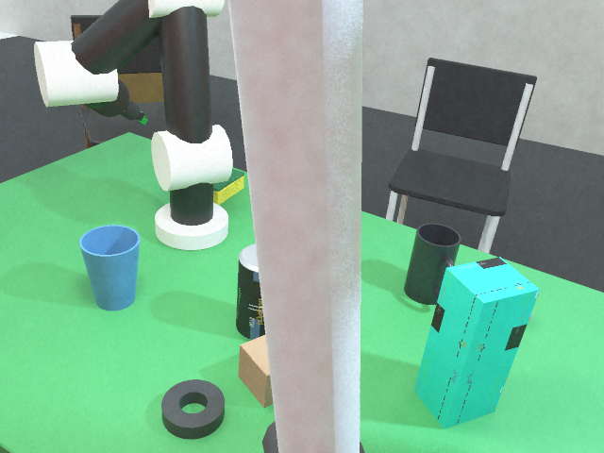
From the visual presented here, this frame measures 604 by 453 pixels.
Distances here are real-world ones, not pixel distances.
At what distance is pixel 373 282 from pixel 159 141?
0.402 metres

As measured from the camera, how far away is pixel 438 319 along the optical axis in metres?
0.668

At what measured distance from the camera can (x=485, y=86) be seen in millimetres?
2293

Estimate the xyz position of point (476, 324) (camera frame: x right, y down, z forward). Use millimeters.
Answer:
(182, 102, 608)

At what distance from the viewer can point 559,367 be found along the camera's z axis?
2.623 ft

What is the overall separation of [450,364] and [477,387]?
0.151 feet

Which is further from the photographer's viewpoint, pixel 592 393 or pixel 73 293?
pixel 73 293

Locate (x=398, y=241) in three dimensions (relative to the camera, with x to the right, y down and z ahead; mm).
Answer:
(174, 26, 1049)

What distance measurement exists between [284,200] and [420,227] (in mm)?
593

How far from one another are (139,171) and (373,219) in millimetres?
488

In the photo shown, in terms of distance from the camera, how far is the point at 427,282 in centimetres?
87.5

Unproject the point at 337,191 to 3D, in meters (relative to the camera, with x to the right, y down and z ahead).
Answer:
(0.020, -0.020, 0.321)

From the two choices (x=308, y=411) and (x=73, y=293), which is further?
(x=73, y=293)

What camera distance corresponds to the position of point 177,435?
64.5cm

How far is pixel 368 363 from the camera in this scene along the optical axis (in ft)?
2.535

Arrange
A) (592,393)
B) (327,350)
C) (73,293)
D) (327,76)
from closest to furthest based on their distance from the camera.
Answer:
(327,76)
(327,350)
(592,393)
(73,293)

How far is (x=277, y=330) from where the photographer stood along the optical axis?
1.256 feet

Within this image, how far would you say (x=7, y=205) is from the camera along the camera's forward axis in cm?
103.4

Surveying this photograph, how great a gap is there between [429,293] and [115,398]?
470mm

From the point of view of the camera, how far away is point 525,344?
0.834 metres

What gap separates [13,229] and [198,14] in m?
0.473

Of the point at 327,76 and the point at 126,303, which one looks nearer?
the point at 327,76

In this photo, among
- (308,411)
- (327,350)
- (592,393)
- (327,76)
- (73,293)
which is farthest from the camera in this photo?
(73,293)
